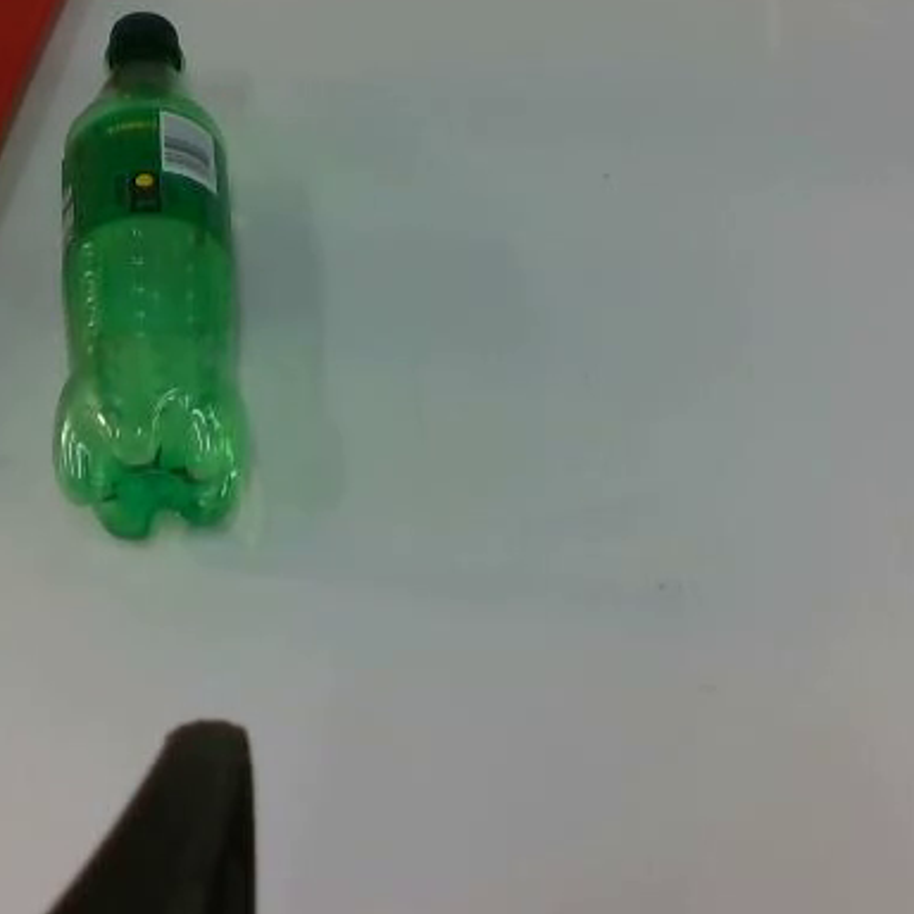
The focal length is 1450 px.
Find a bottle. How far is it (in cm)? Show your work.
Location: (151, 441)
Edge pixels: (63, 276), (234, 276)
Apparent span = 234 - 63 = 171 px
Real span: about 5.8 cm
Distance from the camera = focal length * real span / apparent span = 1450 * 5.8 / 171 = 49.2 cm
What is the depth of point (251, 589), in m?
0.461
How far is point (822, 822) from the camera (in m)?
0.403
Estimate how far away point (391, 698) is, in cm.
43.4
